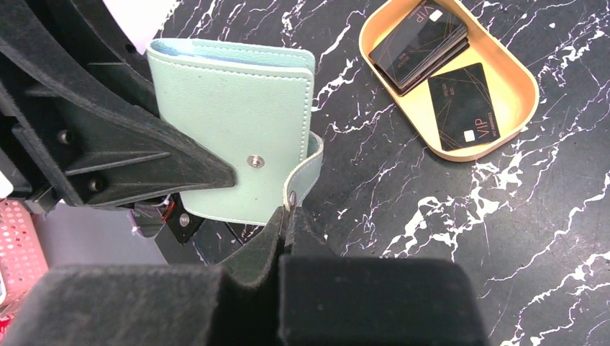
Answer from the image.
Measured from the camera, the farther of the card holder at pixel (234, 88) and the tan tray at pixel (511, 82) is the tan tray.
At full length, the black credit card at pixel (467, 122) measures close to three inches.
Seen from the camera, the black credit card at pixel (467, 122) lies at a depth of twelve inches.
